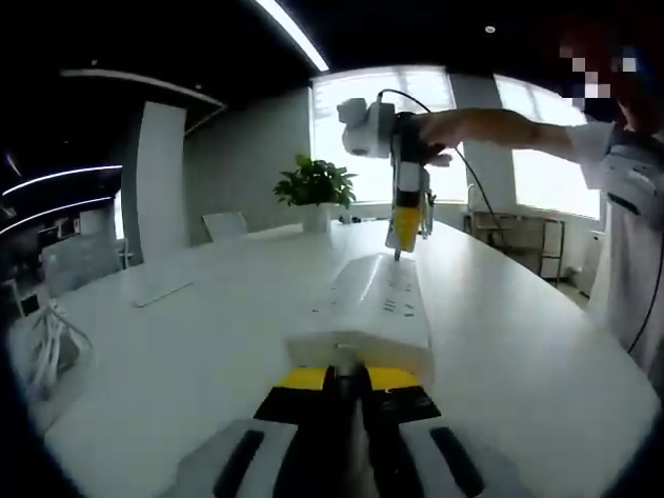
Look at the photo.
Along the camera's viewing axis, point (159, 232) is 208.6 cm out.
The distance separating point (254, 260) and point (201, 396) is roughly 38.9 cm.
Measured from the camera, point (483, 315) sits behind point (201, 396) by 7.0 cm.
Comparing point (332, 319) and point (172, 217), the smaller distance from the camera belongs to point (332, 319).
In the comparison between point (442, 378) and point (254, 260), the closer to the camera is point (442, 378).
